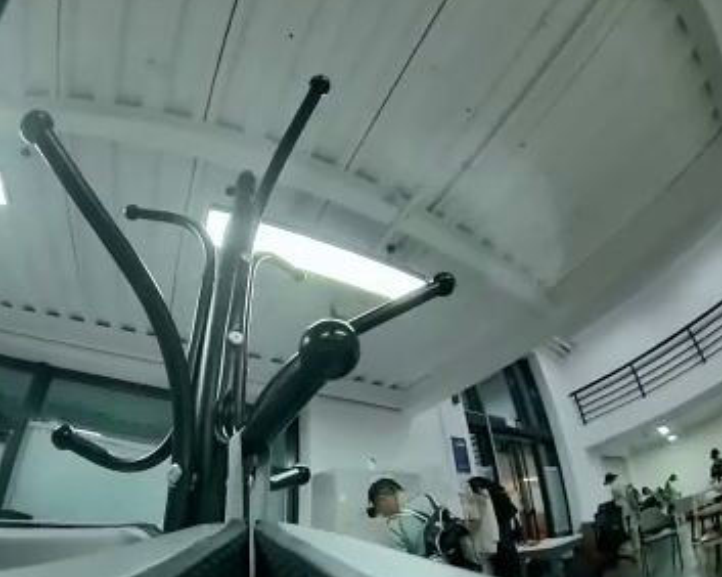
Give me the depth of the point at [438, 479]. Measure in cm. 283.3 centimetres
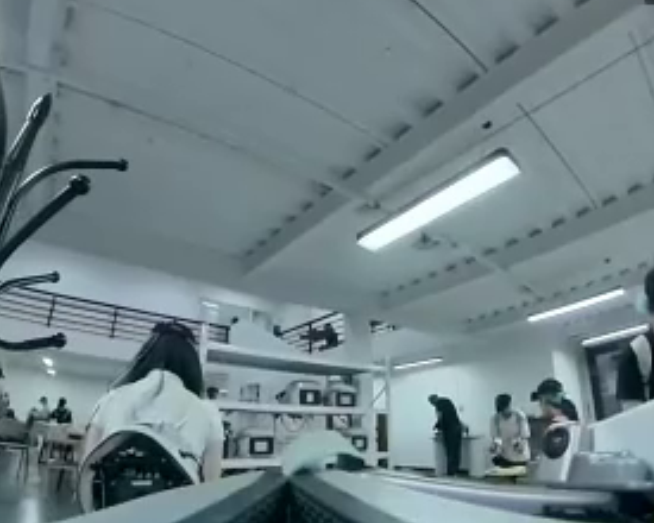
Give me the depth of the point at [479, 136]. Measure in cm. 214.2 centimetres
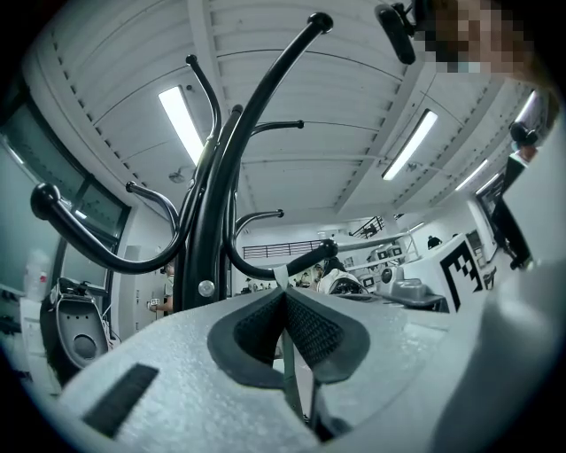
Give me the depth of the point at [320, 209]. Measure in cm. 308.8 centimetres
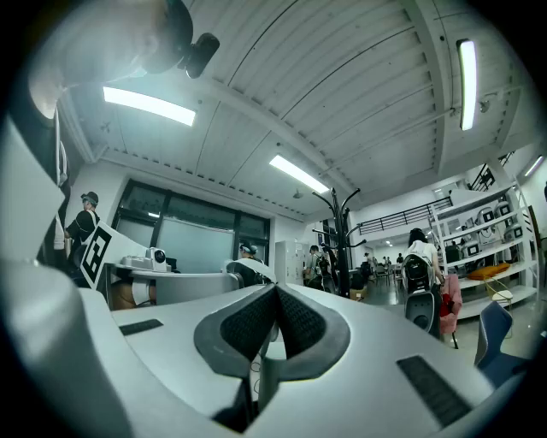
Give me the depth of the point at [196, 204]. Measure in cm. 277.7 centimetres
